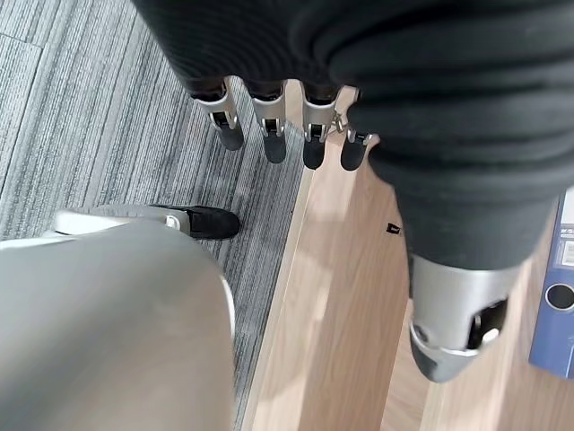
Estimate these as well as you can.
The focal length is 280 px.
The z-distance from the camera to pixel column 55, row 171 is 49.1 cm.
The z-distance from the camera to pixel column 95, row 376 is 8.5 cm.
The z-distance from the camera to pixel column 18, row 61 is 46.4 cm.
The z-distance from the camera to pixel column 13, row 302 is 8.3 cm.
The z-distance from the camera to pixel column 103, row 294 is 10.1 cm.
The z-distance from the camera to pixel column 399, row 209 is 7.1 cm.
